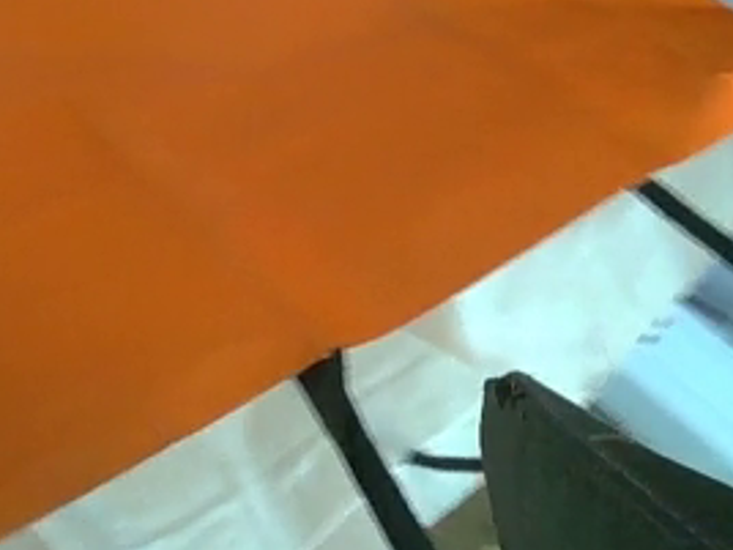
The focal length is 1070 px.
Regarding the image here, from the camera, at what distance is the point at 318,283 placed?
0.145 m

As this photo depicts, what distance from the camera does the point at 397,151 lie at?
0.169 meters

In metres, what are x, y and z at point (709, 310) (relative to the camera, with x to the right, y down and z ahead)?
(0.256, 0.026, 0.851)

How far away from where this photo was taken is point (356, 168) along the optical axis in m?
0.164

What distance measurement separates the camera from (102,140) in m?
0.150

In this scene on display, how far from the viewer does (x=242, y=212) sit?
0.494ft

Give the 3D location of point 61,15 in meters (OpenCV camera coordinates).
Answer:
(-0.049, -0.042, 0.168)

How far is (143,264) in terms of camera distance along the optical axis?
137 millimetres

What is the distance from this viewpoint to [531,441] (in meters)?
0.129

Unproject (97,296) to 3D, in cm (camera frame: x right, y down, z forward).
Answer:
(-3.4, 0.3, 13.1)

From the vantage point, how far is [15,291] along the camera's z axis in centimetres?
12.6

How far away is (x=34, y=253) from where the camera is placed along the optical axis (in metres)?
0.131
